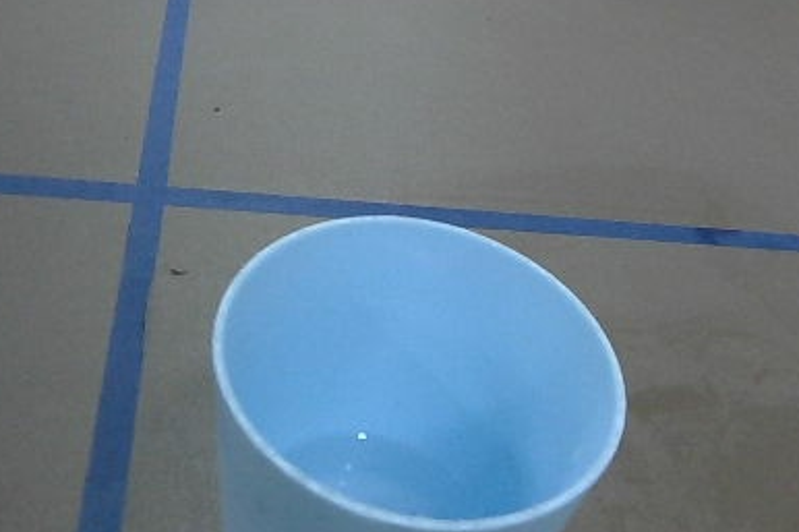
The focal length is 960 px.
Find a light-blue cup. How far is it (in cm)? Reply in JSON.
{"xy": [421, 388], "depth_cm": 23.3}
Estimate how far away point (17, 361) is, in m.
0.264
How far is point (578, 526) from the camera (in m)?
0.256
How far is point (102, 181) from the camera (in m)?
0.331
